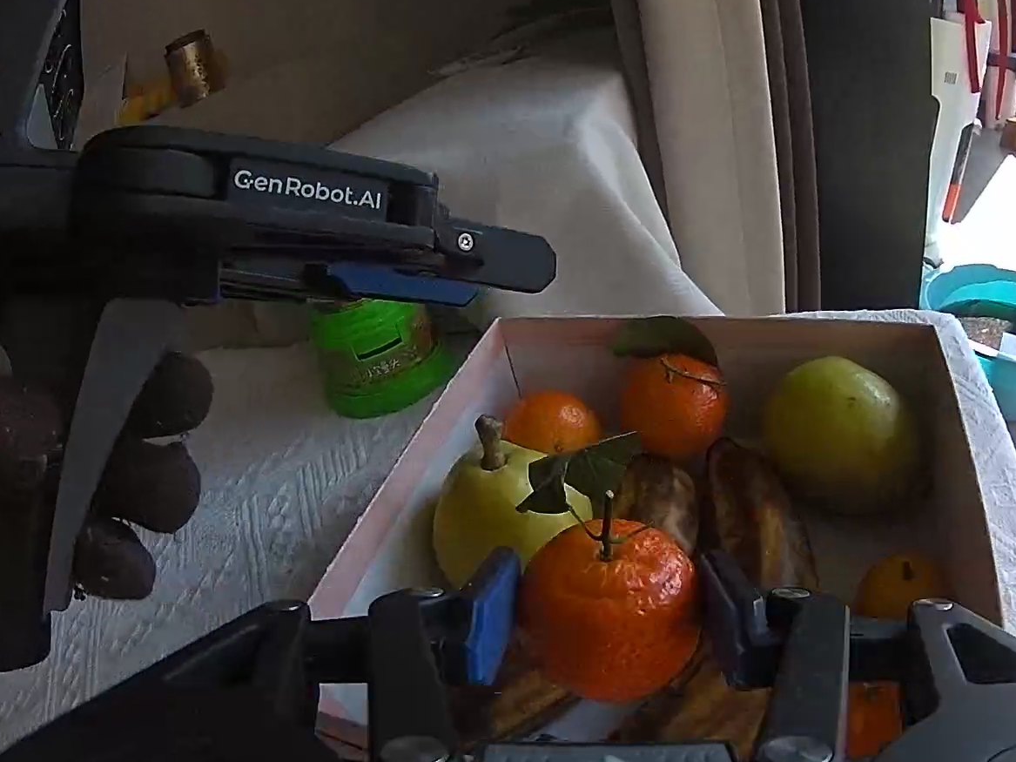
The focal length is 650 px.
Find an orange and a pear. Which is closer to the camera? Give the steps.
Orange: at (674, 401), depth: about 25.5 cm
Pear: at (485, 488), depth: about 21.4 cm
Comparison: 21.4 < 25.5
Closer: pear
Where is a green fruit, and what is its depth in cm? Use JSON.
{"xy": [838, 428], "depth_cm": 22.4}
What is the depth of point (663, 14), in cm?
42.7
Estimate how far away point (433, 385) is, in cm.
37.9
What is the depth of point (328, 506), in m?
0.308
